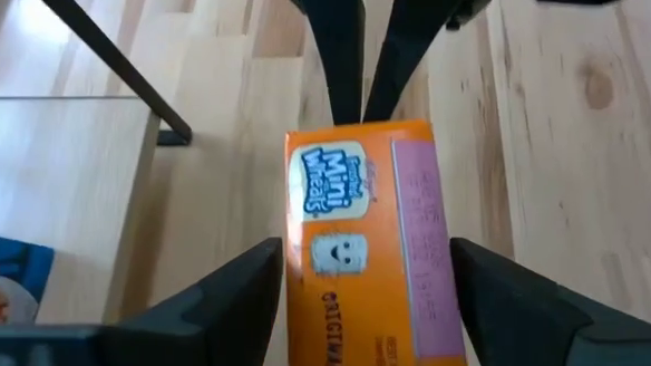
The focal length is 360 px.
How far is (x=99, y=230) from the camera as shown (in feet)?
0.602

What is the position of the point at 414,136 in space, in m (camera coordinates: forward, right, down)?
(0.103, 0.025, -0.013)

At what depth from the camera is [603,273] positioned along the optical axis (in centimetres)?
19.2

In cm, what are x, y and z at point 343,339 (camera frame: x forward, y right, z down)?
(8.6, 0.4, 3.8)

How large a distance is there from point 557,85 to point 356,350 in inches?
9.29

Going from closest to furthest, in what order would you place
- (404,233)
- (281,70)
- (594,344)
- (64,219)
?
(594,344) → (404,233) → (64,219) → (281,70)

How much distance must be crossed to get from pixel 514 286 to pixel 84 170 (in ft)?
0.694

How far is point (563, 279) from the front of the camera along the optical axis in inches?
7.60

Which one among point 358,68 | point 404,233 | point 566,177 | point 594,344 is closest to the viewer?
point 594,344

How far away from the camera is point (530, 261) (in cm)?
19.8

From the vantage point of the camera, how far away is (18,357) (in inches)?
1.40

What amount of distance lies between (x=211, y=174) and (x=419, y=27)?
0.165m

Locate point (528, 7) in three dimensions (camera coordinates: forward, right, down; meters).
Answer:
(0.260, 0.149, -0.129)

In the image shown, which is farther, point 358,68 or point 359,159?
point 358,68

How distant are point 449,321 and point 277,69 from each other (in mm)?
222

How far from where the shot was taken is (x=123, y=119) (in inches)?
8.10

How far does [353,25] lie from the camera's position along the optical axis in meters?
0.127

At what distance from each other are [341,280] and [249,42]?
0.233 metres

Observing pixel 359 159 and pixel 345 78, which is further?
pixel 345 78

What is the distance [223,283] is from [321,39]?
94 millimetres

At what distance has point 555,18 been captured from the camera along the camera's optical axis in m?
0.255

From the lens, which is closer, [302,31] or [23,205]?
[23,205]

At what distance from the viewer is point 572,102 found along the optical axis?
0.230 m
